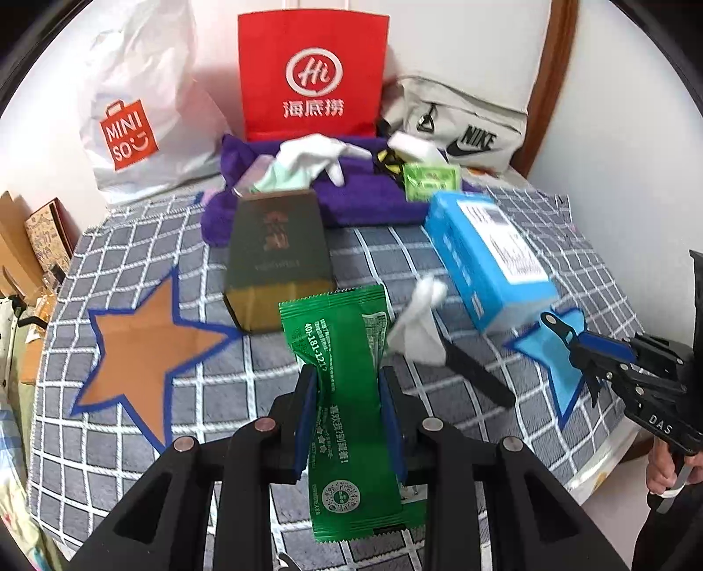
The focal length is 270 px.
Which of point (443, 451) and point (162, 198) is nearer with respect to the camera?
point (443, 451)

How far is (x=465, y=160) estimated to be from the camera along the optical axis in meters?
0.442

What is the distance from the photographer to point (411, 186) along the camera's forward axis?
1.070ft

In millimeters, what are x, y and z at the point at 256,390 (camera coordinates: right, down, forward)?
(-68, 64, 187)

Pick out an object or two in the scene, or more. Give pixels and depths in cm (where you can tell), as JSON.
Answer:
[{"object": "white crumpled tissue", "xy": [418, 330], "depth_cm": 21.6}, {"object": "small green packet", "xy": [431, 180], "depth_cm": 30.7}, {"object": "orange star", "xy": [145, 347], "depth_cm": 19.2}, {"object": "purple towel", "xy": [352, 193], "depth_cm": 34.0}, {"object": "white Miniso bag", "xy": [136, 114]}, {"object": "green wet-wipe packet", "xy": [347, 395], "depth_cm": 11.4}]

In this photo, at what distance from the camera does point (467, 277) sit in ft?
0.787

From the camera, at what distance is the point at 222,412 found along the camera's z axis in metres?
0.172

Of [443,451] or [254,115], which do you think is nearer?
[443,451]

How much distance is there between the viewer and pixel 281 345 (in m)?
0.212

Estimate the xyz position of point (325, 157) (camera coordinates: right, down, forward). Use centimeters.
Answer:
(-2.8, -19.0, 31.0)

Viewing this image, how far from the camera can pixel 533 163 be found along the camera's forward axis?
0.570 metres

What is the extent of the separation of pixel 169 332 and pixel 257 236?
0.120 metres

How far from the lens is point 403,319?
223 millimetres

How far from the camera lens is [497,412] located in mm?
189

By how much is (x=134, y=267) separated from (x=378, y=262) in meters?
0.286

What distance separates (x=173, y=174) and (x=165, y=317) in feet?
0.795

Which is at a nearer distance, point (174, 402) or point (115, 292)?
point (174, 402)

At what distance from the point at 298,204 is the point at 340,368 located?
6.41 inches
